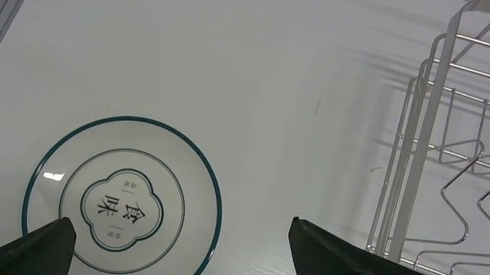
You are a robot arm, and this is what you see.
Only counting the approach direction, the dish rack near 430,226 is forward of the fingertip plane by 4in.
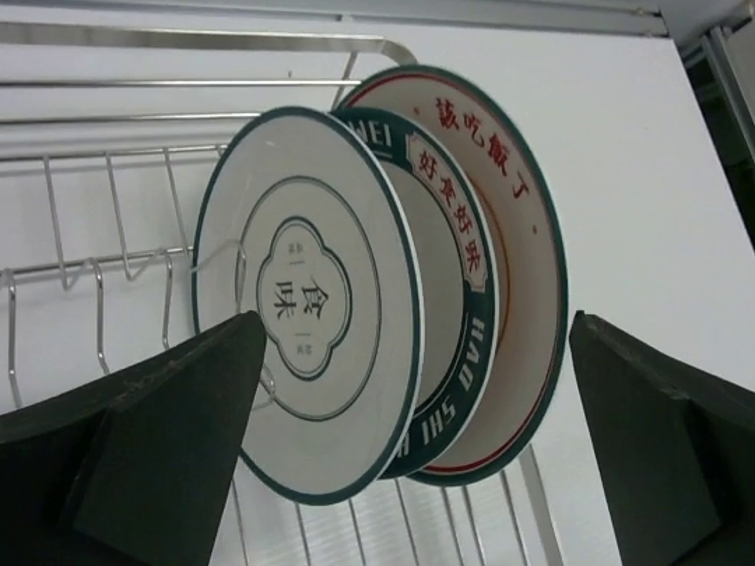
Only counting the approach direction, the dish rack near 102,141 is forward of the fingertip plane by 7in.
